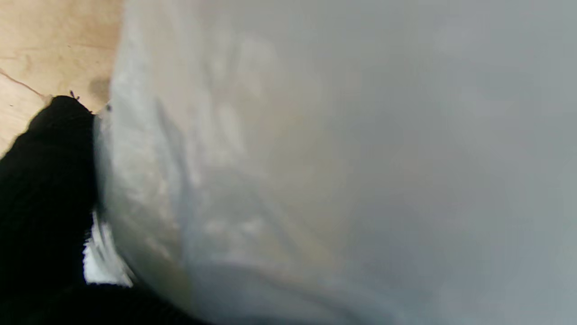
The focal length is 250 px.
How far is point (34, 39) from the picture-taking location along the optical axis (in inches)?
3.15

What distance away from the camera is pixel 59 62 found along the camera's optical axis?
0.290 feet

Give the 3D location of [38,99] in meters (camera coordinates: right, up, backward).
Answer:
(-0.102, 0.030, -0.101)

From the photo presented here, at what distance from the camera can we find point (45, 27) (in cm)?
7.8

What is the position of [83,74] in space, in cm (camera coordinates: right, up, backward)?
(-7.6, 3.7, -9.3)

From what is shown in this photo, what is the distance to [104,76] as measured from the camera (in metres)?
0.10

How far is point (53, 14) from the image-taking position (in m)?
0.07

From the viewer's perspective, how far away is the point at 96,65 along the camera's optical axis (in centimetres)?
9.1

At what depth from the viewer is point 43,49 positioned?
0.08 meters

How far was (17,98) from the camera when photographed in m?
0.10

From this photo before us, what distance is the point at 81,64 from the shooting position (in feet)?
0.29

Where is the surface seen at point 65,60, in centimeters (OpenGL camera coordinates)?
(-7.8, 4.0, -8.8)
